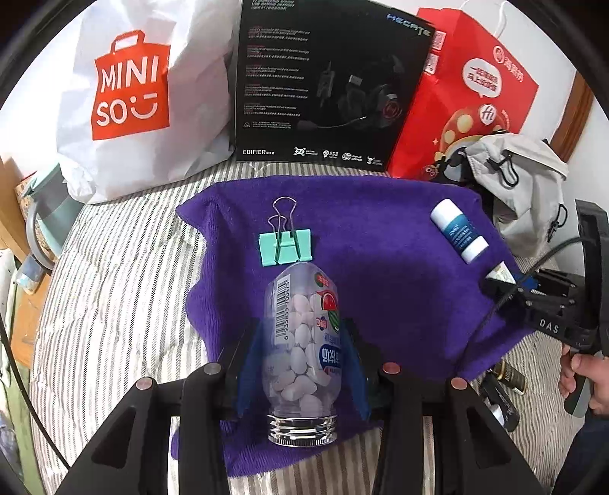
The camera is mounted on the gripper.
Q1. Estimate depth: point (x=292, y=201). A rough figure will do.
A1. 9 in.

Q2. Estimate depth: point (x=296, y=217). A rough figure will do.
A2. 9 in.

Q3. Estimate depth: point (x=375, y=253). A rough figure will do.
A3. 8 in.

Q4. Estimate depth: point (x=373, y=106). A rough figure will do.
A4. 9 in.

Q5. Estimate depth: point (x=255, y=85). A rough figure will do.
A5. 8 in.

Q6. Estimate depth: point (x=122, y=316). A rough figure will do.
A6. 6 in.

